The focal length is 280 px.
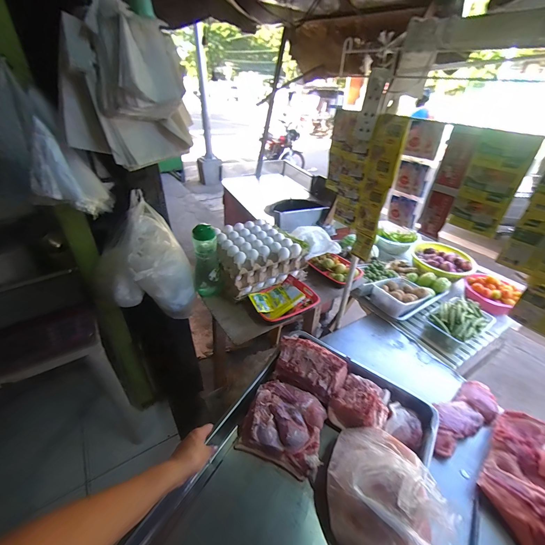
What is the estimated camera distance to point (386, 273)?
1.249 meters

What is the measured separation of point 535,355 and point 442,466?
189.5 centimetres

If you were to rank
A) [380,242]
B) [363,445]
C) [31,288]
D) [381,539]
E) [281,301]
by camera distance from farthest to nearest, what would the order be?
[380,242] > [31,288] > [281,301] > [363,445] > [381,539]

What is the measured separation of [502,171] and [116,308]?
123.1 cm

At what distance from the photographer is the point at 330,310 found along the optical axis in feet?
3.472

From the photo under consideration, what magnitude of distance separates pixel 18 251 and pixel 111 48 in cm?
77.8

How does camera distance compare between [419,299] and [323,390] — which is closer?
[323,390]

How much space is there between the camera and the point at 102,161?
0.779 meters

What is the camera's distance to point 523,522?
583 millimetres

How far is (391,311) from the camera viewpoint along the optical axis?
1077mm

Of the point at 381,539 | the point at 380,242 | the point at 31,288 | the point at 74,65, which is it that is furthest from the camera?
the point at 380,242

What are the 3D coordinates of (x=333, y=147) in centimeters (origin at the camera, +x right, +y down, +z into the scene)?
(18.2, -37.4, 83.0)

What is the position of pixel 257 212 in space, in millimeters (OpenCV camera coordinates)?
(-116, -468, 2178)

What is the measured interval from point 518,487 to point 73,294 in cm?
142.3

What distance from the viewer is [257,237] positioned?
3.353ft

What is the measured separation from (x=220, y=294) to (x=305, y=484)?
0.592 m

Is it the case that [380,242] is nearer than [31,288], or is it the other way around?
[31,288]

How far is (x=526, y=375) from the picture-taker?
5.876 feet

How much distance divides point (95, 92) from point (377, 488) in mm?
943

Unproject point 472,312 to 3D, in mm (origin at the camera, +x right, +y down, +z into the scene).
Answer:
(753, 150, 1047)

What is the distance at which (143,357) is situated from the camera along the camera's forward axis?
1.303 meters

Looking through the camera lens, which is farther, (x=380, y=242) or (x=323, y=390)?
(x=380, y=242)

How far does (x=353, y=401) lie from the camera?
607 millimetres
